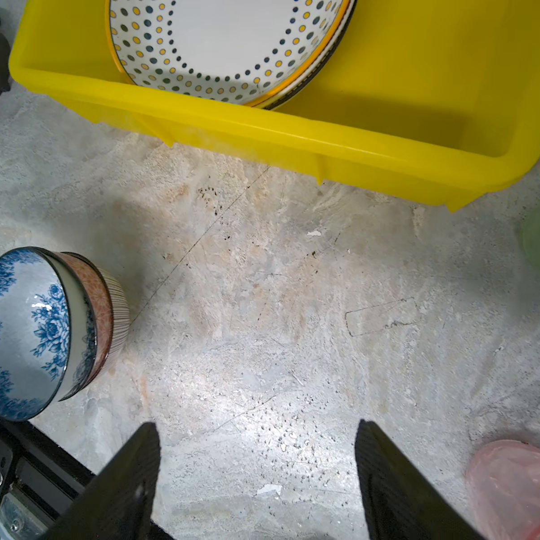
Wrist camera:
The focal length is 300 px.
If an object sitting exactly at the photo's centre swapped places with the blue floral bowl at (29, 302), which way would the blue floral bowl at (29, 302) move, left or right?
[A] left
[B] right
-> B
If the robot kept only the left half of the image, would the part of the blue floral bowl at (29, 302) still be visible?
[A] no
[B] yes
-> B
